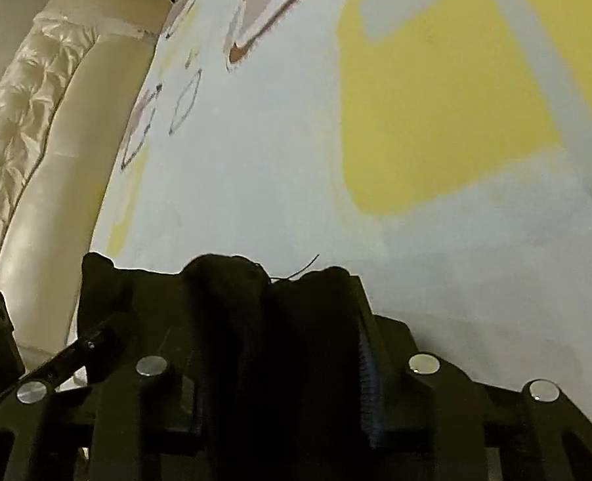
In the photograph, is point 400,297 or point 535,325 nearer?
point 535,325

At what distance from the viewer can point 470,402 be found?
0.221 ft

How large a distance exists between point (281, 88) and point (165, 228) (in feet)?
0.818

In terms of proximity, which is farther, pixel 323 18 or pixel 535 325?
pixel 323 18

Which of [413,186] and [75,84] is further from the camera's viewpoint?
[75,84]

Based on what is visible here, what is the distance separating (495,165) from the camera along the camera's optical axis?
13.7cm

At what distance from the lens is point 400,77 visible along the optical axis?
195 millimetres

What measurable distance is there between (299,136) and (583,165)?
193mm

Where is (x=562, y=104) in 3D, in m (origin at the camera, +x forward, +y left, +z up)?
(0.115, -0.096, 0.045)

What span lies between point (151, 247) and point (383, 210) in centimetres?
41.3

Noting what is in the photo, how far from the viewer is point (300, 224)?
23.7 cm

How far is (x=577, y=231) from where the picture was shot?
0.105 meters

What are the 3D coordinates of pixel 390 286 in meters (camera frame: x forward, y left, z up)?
(0.167, -0.039, -0.020)

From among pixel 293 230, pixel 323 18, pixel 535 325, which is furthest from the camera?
pixel 323 18

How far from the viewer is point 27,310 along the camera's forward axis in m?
0.932

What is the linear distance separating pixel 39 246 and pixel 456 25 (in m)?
1.183

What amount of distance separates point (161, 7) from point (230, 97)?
57.31 inches

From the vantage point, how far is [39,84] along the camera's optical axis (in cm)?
117.6

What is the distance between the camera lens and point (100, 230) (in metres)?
1.018

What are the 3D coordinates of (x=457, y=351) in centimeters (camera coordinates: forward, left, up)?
(13.2, -5.6, -4.0)

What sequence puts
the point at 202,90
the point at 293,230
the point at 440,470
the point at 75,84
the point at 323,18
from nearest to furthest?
the point at 440,470
the point at 293,230
the point at 323,18
the point at 202,90
the point at 75,84

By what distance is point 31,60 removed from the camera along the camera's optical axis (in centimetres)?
119.0

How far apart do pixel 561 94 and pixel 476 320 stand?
3.41 inches
